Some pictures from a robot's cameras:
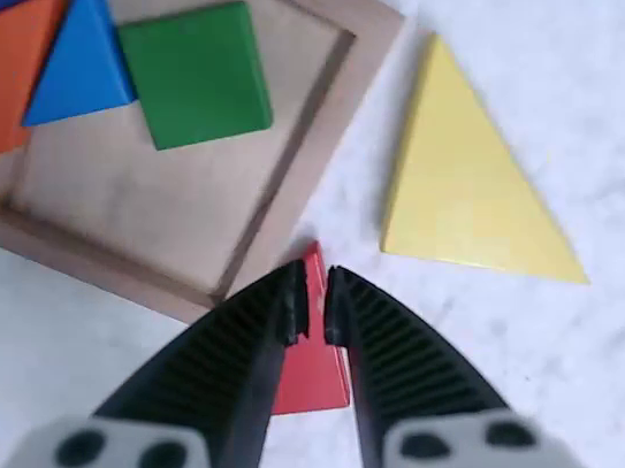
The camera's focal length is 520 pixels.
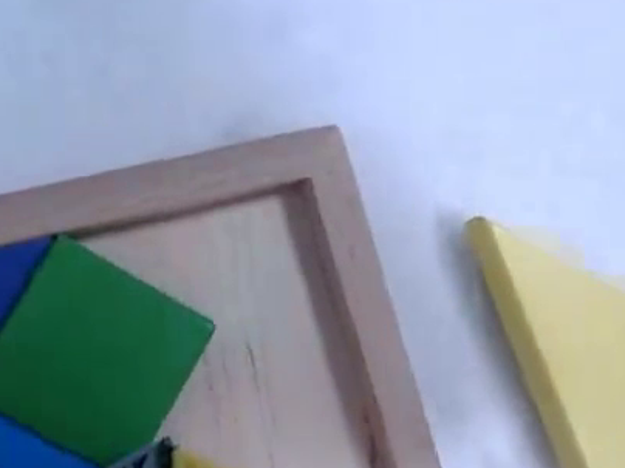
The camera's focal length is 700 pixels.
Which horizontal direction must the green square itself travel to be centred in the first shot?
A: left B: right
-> B
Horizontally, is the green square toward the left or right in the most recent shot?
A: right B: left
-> B
